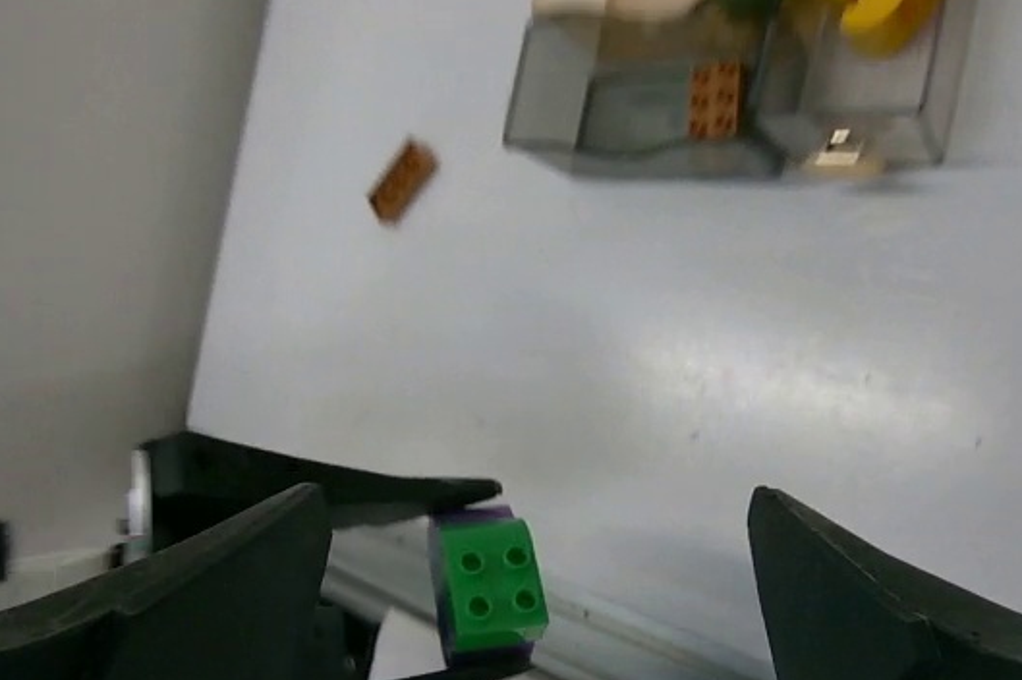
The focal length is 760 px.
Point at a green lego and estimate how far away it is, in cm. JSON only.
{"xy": [491, 574], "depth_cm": 26.4}
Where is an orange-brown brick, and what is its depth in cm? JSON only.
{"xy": [713, 82], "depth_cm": 43.9}
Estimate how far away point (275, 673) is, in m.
0.12
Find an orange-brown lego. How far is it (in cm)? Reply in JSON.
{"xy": [408, 170], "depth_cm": 58.8}
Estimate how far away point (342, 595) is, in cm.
60.4
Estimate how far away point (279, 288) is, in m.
0.69
